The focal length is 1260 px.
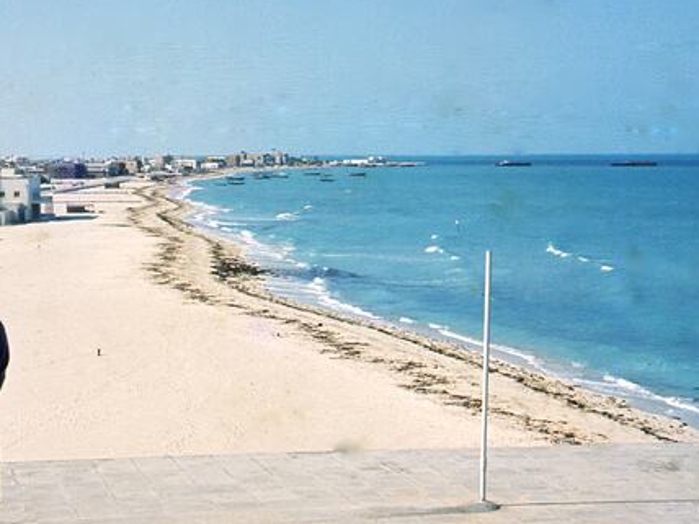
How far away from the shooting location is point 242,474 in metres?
7.82

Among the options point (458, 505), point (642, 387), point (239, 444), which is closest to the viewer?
point (458, 505)

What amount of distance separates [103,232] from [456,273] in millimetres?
19064

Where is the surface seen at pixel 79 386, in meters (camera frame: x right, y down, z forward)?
(-3.59, 1.65, 16.58)

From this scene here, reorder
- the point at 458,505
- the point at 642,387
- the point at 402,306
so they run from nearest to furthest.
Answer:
the point at 458,505
the point at 642,387
the point at 402,306

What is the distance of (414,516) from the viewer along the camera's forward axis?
22.9 ft

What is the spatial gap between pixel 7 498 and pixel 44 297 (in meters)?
20.8

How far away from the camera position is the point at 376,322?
26.0 metres

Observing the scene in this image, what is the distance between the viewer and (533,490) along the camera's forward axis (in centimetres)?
765

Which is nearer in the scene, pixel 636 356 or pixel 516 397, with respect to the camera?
pixel 516 397

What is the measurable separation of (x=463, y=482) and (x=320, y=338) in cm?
1453

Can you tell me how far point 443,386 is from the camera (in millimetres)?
17883

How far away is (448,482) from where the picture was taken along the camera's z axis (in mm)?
7745

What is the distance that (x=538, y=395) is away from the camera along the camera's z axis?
17868 millimetres

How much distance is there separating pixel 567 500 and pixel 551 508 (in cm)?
22

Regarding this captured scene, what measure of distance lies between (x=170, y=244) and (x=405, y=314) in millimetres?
19391

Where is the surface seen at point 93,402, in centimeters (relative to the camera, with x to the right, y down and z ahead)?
(-317, 175, 1549)

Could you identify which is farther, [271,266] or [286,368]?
[271,266]

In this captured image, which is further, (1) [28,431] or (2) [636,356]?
(2) [636,356]

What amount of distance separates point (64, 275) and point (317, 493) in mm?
26485

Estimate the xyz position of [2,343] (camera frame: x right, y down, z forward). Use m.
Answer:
(-1.33, 0.31, 4.77)

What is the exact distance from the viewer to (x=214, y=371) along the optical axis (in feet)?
59.6

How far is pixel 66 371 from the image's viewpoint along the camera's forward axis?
17.7m
